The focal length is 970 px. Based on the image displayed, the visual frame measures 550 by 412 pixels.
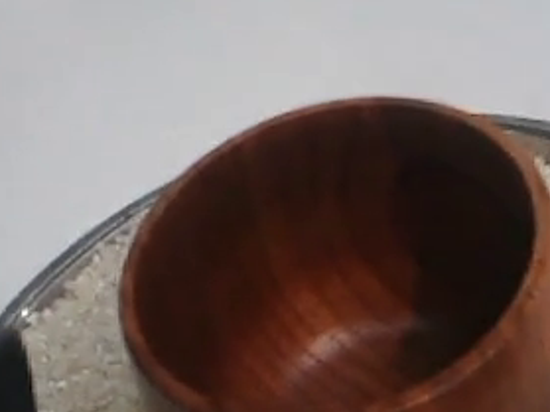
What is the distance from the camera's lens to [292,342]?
195 millimetres

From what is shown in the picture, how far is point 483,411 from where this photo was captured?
0.410 ft

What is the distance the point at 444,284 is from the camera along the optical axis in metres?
0.191

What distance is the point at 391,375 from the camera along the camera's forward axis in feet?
0.630

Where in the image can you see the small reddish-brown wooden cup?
(361,395)

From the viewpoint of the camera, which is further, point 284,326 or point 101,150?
point 101,150

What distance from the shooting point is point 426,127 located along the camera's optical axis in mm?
166

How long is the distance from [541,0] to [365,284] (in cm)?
29.6

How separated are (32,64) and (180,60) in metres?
0.082

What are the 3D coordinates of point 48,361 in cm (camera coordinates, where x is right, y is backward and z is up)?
(-6.2, -27.2, -4.3)

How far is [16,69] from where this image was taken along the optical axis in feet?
1.637

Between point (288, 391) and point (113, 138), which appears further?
point (113, 138)

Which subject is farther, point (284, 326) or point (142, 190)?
point (142, 190)

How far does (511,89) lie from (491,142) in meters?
0.252

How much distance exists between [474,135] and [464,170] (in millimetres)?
10

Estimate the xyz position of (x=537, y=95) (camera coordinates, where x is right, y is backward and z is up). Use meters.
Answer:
(0.106, -0.389, 0.045)

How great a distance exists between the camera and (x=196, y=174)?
166mm

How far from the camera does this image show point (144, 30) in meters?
0.506
